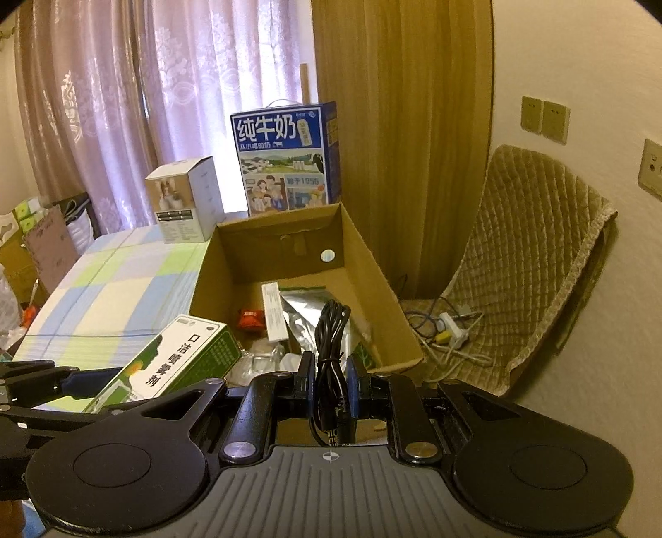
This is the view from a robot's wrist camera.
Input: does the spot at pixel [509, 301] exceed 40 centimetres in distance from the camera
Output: Yes
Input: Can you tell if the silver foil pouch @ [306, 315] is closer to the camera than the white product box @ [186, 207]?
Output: Yes
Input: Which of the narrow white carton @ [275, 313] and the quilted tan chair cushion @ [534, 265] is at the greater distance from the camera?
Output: The quilted tan chair cushion
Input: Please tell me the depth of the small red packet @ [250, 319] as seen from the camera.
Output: 43.4 centimetres
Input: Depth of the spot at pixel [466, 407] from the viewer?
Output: 7.2 centimetres
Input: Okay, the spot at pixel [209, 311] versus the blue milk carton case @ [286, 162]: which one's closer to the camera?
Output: The spot at pixel [209, 311]
